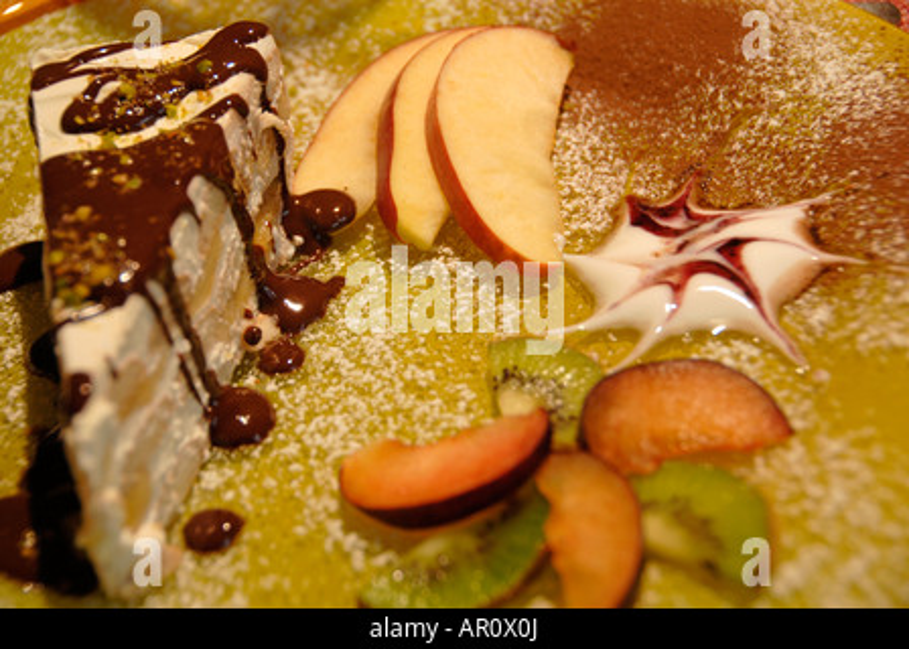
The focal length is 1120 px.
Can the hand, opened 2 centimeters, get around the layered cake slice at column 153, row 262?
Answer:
no
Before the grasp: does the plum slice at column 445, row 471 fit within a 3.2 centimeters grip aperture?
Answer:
yes
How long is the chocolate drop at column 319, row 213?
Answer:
roughly 1.8 centimeters
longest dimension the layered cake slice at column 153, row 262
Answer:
roughly 11.4 centimeters
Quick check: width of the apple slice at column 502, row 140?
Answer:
roughly 3.2 centimeters
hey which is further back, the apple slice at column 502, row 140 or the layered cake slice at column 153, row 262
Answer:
the apple slice
